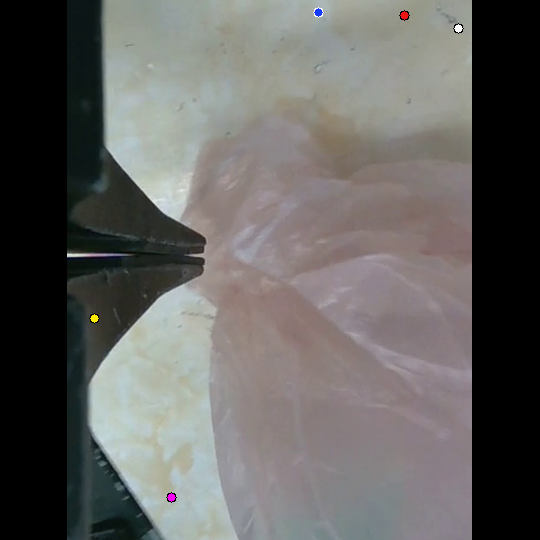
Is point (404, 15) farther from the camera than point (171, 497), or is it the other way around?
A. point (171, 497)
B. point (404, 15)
A.

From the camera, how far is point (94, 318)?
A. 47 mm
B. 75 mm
B.

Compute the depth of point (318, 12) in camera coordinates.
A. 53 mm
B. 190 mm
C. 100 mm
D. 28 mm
B.

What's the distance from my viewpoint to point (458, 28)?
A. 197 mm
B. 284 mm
A.

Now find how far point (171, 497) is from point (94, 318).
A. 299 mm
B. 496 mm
A.

